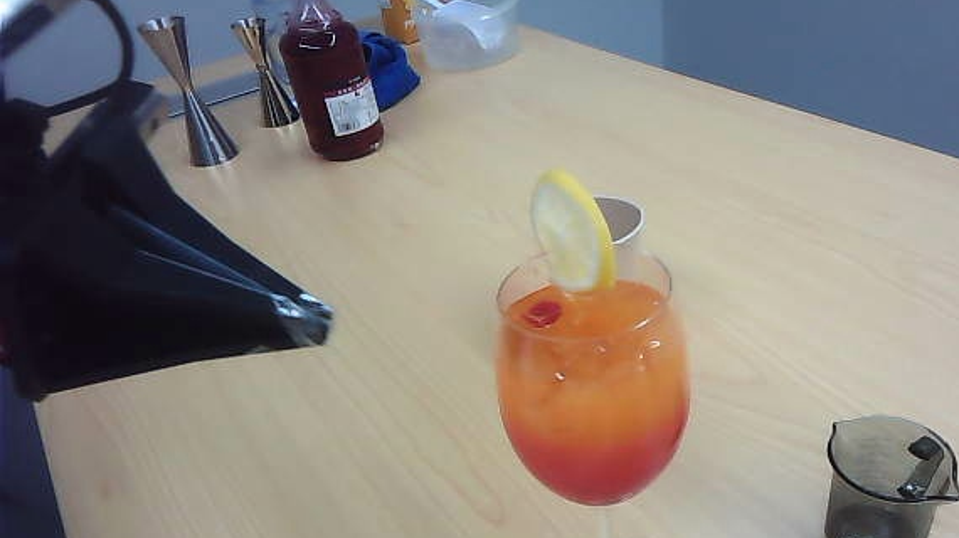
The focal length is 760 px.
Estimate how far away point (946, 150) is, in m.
1.69
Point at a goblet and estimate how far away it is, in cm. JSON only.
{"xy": [594, 387], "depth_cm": 26.6}
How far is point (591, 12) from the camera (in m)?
2.07
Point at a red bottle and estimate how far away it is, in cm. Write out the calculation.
Position in the image: (332, 73)
Opposite edges: (289, 74), (361, 51)
Size in the image = √((361 − 289)² + (74 − 51)²) = 76 px
Physical size ≈ 8.3 cm
Depth = focal length × physical size ÷ size in the image = 760 × 8.3 ÷ 76 = 83.0 cm
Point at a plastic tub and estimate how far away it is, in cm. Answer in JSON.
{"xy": [461, 29], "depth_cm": 107.6}
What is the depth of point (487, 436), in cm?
51.4
